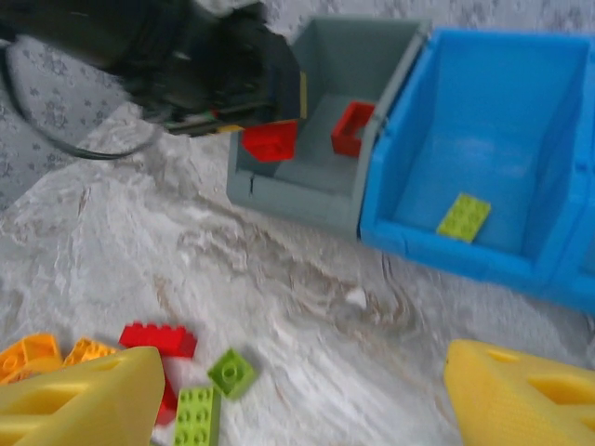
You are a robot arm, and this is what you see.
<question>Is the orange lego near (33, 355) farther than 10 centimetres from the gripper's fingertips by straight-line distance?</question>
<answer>yes</answer>
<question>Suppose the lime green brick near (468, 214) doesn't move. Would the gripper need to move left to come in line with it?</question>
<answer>no</answer>
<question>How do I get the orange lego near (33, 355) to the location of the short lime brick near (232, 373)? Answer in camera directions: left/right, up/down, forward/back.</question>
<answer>right: 19.4 centimetres, down: 0.6 centimetres, back: 2.6 centimetres</answer>
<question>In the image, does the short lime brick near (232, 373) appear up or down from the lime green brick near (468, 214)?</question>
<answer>down</answer>
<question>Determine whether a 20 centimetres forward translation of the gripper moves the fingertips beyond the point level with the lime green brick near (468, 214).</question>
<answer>no</answer>
